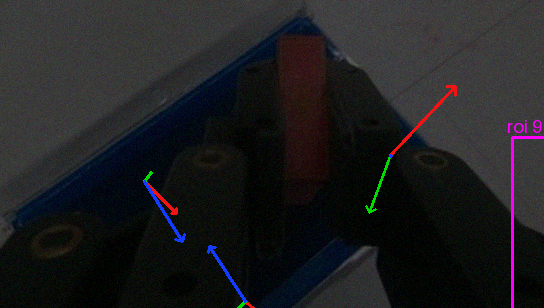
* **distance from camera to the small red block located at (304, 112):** 105 mm
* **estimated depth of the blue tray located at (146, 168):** 154 mm
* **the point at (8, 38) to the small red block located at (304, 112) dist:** 149 mm
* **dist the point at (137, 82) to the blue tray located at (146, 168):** 44 mm
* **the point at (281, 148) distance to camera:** 86 mm
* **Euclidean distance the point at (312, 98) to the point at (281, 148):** 25 mm
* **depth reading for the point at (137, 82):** 178 mm
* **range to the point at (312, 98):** 106 mm
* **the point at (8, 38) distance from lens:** 182 mm
